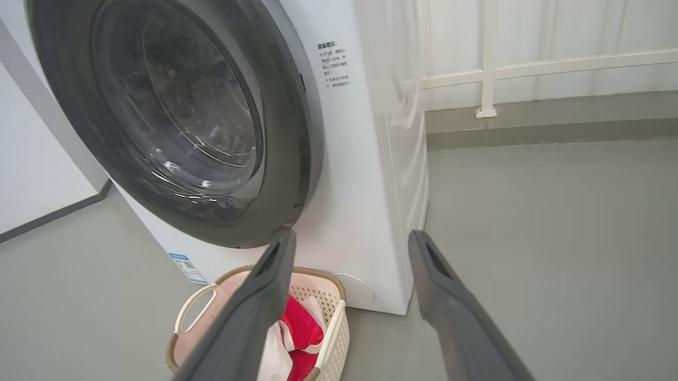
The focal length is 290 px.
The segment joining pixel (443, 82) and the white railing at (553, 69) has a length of 15.5in.
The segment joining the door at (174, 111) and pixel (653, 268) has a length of 39.4in.
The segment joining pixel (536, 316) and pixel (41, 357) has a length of 49.7in.
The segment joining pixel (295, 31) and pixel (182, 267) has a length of 27.5in.
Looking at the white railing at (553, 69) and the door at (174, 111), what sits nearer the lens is the door.
